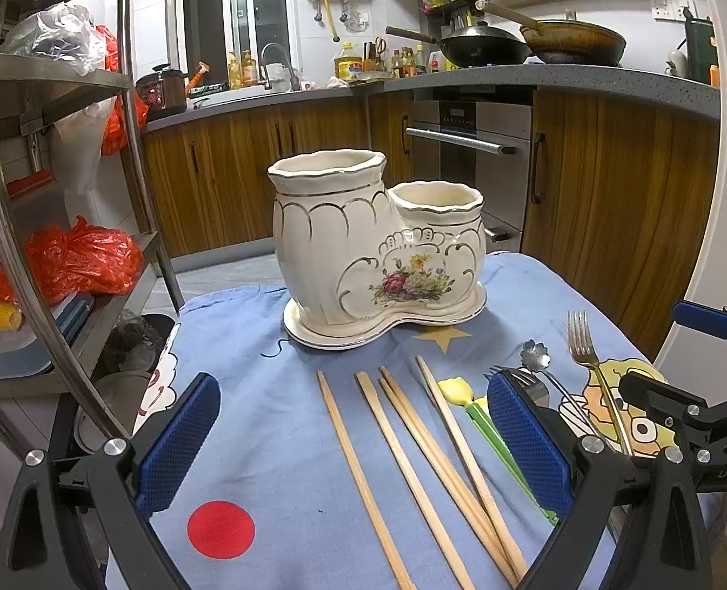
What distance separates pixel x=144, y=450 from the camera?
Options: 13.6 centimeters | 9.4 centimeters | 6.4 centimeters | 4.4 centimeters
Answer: 6.4 centimeters
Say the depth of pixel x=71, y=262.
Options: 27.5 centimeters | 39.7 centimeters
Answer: 39.7 centimeters
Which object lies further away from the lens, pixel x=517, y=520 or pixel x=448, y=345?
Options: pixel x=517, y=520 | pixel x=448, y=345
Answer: pixel x=448, y=345
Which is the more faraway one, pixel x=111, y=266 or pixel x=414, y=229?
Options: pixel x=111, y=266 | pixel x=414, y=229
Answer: pixel x=111, y=266
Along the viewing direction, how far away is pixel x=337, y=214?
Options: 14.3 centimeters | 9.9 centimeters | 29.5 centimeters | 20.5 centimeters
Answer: 20.5 centimeters
